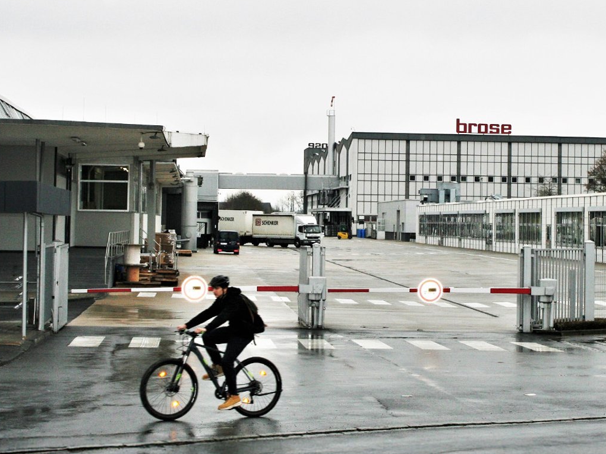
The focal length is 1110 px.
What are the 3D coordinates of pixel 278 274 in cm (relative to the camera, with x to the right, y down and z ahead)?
(-103, 206, 4821)

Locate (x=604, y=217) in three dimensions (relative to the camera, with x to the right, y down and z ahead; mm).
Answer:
(18484, -596, 67361)

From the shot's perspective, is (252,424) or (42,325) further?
(42,325)

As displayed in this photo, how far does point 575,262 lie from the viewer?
24178mm

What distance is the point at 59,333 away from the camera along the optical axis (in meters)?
22.3

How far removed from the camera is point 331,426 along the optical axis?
12121mm

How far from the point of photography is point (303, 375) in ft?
54.3

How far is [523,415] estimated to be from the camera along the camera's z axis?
12987 millimetres

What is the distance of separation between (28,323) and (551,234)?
56398 millimetres

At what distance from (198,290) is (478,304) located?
14.2m

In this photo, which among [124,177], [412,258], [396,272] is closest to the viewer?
[124,177]

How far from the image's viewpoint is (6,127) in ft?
88.7

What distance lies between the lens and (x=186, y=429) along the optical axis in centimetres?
1196

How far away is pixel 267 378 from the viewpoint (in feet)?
42.1

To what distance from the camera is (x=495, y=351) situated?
20606 mm

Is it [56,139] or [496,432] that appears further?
[56,139]

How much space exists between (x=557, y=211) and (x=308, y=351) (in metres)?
57.1

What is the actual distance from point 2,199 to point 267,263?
41.3 meters

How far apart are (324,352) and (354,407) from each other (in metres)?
6.26

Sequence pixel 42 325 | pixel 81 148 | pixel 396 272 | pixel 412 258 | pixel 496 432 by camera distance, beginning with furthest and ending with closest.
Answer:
pixel 412 258 → pixel 396 272 → pixel 81 148 → pixel 42 325 → pixel 496 432

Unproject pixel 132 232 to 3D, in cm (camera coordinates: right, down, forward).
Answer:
(-659, 22, 4357)

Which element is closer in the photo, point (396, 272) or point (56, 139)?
point (56, 139)

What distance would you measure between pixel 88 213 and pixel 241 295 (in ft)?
104
